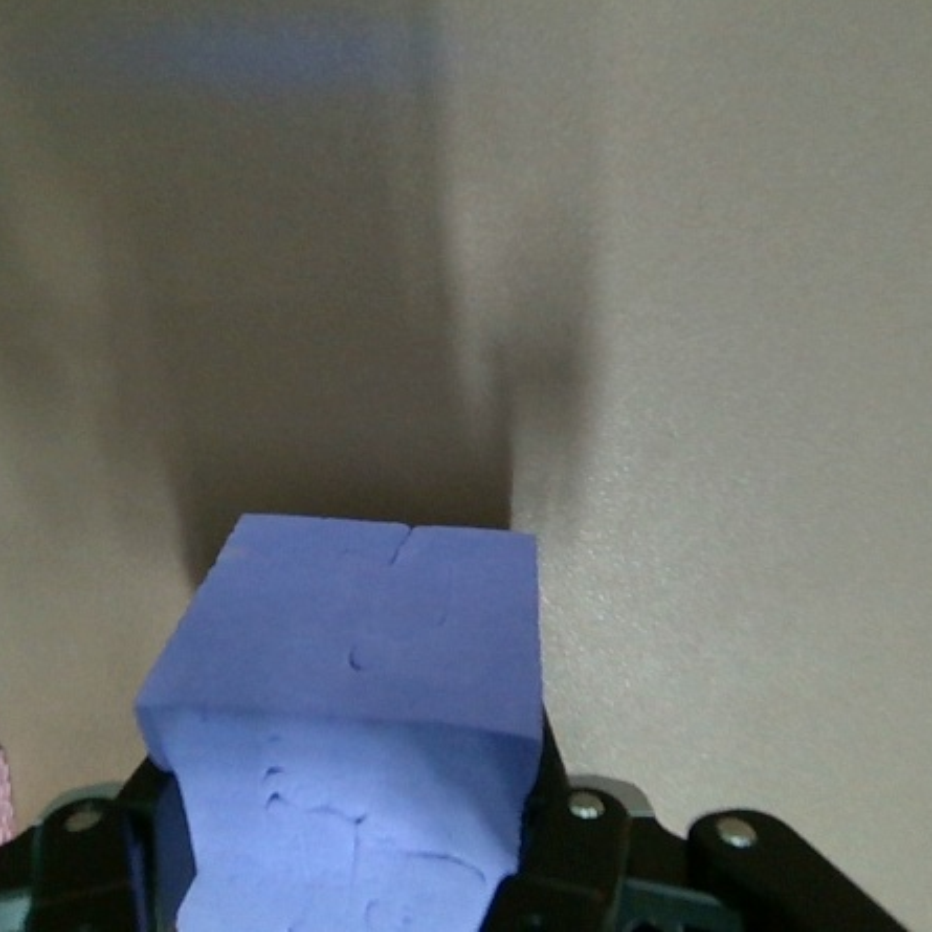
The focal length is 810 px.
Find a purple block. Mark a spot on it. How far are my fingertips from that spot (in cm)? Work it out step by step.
Where the fingertips would meet: pixel (363, 727), depth ≈ 16.4 cm
Purple block: pixel (340, 700), depth ≈ 12.1 cm
Forward = object depth − fingertip depth = 12.1 − 16.4 = -4.3 cm
Right of the fingertips ≈ -0.1 cm
Down from the fingertips ≈ -2.0 cm
Straight-line distance = √(forward² + right² + down²) = √((-4.3)² + (-0.1)² + (-2.0)²) = 4.7 cm
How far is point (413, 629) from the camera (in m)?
0.137
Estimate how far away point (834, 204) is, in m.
0.167
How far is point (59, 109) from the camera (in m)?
0.167
